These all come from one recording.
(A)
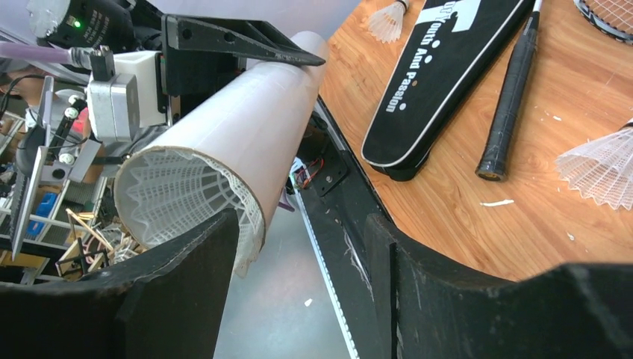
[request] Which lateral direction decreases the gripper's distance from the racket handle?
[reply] right
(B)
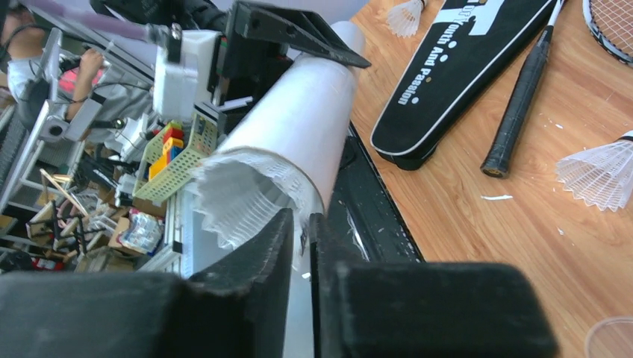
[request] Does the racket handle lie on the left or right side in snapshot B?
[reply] right
